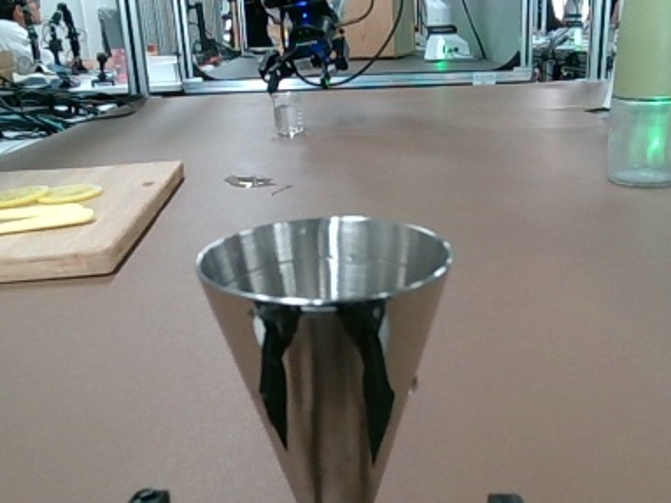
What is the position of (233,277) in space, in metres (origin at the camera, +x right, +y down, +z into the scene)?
(-0.019, 0.005, 0.127)

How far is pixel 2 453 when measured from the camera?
0.890ft

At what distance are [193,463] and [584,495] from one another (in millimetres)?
142

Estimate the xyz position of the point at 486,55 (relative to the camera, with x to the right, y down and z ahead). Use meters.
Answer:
(0.672, -0.873, 2.996)

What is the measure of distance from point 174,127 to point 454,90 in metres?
0.763

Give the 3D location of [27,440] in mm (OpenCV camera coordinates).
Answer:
(-124, 76, 278)

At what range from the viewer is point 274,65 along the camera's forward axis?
1102 mm

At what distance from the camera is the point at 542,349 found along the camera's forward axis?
0.329m

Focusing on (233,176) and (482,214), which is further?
(233,176)

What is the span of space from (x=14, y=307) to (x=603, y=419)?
0.340 m

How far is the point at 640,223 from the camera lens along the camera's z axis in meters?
0.525

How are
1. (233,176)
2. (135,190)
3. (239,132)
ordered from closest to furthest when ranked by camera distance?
1. (135,190)
2. (233,176)
3. (239,132)

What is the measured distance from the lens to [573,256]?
0.459 meters

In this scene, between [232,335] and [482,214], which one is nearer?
[232,335]

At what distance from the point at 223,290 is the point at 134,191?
21.86 inches

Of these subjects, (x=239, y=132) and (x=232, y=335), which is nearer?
(x=232, y=335)

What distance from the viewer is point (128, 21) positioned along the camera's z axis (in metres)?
1.672

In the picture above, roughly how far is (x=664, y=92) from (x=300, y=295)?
589 mm

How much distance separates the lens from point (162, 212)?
24.83 inches

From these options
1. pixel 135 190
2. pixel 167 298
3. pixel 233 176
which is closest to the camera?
pixel 167 298

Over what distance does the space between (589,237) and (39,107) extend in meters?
1.246

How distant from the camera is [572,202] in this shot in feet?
1.971

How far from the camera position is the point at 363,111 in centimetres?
131.3
